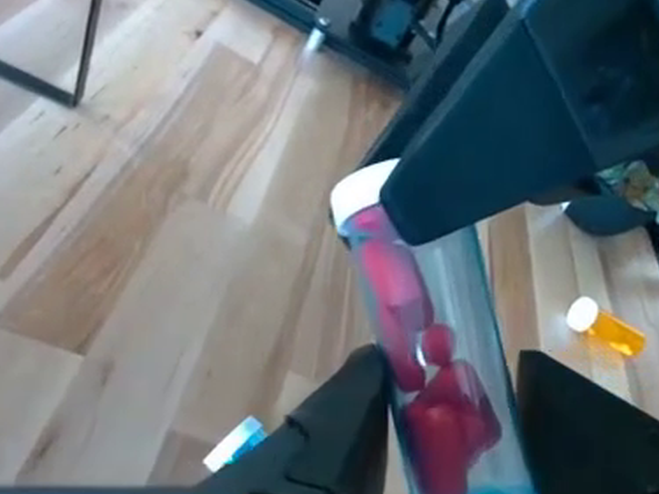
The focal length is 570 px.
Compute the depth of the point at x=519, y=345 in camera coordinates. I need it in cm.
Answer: 39.0 centimeters
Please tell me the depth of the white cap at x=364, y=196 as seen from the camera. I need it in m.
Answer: 0.103 meters
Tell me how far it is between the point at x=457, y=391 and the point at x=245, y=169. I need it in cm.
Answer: 31.5 centimeters
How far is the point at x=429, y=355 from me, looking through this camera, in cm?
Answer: 9.3 centimeters
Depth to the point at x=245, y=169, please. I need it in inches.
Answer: 15.3 inches
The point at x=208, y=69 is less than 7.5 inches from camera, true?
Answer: no
